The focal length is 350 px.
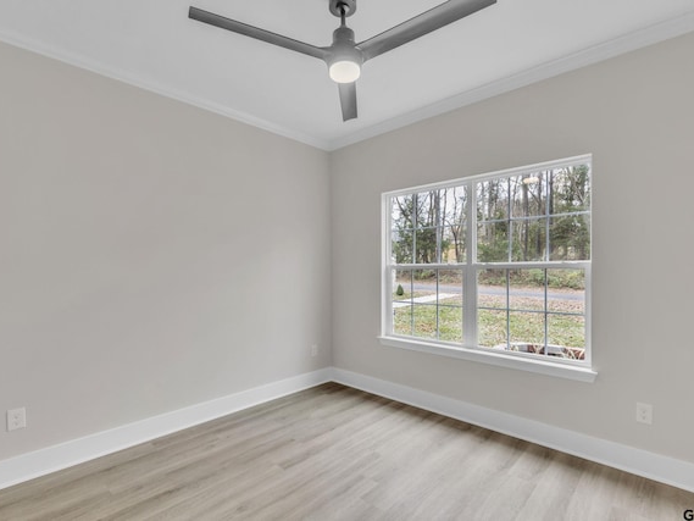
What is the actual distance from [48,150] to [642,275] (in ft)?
12.4

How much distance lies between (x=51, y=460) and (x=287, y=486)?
1498mm

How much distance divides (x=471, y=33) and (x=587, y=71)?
2.89 feet

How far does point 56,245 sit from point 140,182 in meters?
0.68

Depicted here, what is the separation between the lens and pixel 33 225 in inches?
87.5

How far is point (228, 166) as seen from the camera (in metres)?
3.16

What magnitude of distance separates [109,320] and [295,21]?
227 cm

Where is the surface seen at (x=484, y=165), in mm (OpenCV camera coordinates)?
(1109, -765, 2822)

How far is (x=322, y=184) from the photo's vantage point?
3.97 metres

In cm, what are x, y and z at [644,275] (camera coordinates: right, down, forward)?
(182, 9, 212)

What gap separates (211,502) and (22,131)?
8.05 ft

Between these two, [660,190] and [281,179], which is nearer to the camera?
[660,190]

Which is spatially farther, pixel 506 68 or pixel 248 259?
pixel 248 259

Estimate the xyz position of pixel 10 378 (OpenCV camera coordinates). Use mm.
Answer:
(-1987, 698, 2131)

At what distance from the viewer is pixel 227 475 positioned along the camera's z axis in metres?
2.19

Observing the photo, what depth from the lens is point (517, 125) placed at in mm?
2641

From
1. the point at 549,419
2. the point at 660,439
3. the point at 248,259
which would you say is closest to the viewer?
the point at 660,439

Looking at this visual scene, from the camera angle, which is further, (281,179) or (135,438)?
(281,179)

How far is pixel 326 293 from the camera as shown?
3.99 meters

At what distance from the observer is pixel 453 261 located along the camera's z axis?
10.3ft

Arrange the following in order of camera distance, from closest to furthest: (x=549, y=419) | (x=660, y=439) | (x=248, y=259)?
(x=660, y=439) < (x=549, y=419) < (x=248, y=259)

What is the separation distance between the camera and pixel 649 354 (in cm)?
210

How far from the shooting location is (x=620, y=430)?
7.15 feet
